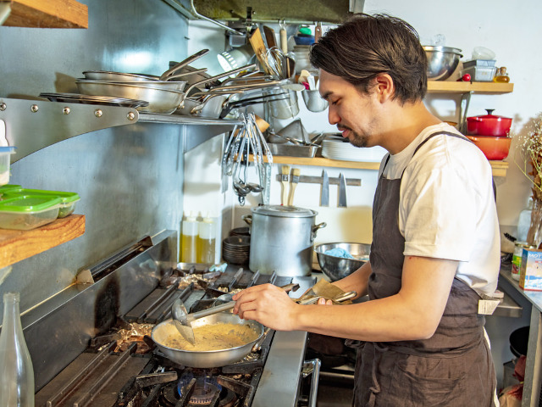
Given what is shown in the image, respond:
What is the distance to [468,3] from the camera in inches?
99.7

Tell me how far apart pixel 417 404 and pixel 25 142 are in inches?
40.2

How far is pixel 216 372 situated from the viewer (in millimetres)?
1287

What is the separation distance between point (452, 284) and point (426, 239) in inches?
9.3

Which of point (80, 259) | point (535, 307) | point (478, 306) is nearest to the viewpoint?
point (478, 306)

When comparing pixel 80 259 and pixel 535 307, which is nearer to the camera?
pixel 80 259

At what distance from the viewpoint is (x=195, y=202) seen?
7.86ft

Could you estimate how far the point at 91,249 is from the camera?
1498mm

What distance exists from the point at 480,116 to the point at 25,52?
2.00m

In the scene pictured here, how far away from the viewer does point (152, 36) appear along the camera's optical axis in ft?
6.21

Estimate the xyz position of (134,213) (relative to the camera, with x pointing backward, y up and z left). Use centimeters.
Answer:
(-181, -3, 48)

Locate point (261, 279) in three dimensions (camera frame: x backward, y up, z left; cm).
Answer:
(-210, -31, 4)

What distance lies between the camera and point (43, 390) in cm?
114

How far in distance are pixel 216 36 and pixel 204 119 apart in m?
1.19

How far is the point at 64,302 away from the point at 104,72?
560 mm

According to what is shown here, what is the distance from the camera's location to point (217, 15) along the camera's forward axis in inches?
98.2

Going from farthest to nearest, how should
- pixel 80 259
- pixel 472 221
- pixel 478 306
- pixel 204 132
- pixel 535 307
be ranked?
pixel 204 132 > pixel 535 307 > pixel 80 259 > pixel 478 306 > pixel 472 221

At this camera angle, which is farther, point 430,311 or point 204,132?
point 204,132

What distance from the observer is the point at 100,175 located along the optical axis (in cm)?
153

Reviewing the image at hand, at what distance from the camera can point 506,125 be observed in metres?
2.41

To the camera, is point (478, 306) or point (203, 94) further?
point (203, 94)

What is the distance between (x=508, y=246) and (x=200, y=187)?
1.58m

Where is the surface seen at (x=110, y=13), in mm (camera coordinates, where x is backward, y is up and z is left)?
(-1518, 563, 475)
